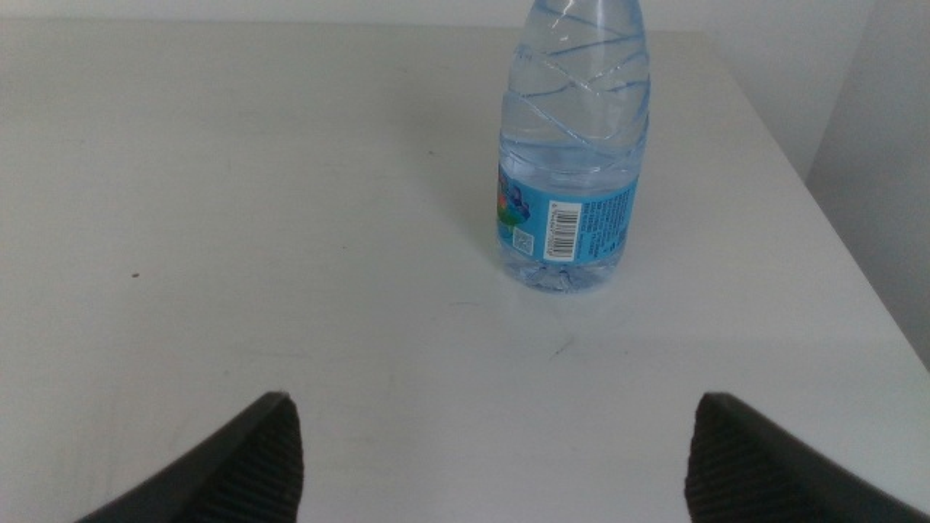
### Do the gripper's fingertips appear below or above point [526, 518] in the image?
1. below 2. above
2. above

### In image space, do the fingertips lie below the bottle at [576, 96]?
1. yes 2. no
1. yes

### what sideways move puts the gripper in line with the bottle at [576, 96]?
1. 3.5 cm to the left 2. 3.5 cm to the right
2. 3.5 cm to the right

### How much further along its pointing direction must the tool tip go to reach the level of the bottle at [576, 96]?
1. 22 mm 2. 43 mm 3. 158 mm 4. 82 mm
3. 158 mm

